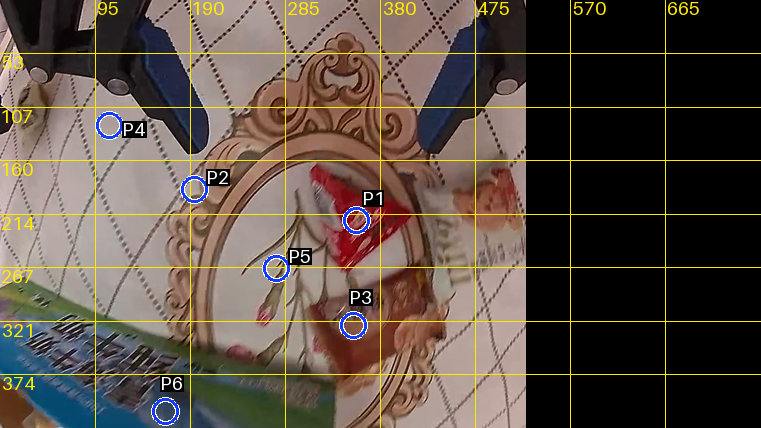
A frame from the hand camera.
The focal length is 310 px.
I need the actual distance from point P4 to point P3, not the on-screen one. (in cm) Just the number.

22.6

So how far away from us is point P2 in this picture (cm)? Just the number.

20.3

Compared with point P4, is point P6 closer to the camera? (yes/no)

Yes

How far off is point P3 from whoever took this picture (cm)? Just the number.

18.9

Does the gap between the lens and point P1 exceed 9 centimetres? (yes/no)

Yes

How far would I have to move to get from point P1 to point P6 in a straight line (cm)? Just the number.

15.5

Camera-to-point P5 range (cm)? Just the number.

20.0

